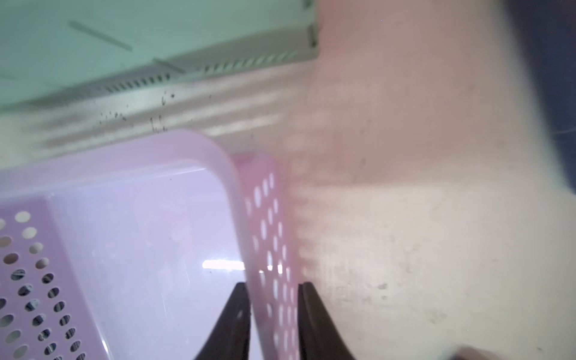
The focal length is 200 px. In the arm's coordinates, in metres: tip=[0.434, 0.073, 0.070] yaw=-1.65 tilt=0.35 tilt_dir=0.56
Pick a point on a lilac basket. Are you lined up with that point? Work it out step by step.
Lilac basket: pixel (136, 225)
Where the gripper would land: (281, 295)
Gap right in the picture ≈ -0.135 m
Gap up in the picture ≈ 0.001 m
Picture right, in the arm's axes = (cos(yaw), sin(yaw)) = (cos(-1.65), sin(-1.65)) = (-0.079, -0.997)
Picture up, in the arm's axes = (-sin(yaw), cos(yaw)) = (0.997, -0.079)
Move = gap right * picture right + gap up * picture up = -0.135 * (-0.079, -0.997) + 0.001 * (0.997, -0.079) = (0.012, 0.135) m
New position = tip + move = (0.434, 0.073) + (0.012, 0.135) = (0.446, 0.208) m
Distance to move = sqrt(0.012^2 + 0.135^2) = 0.136 m
Lined up (within 0.02 m)? 0.136 >= 0.02, so no
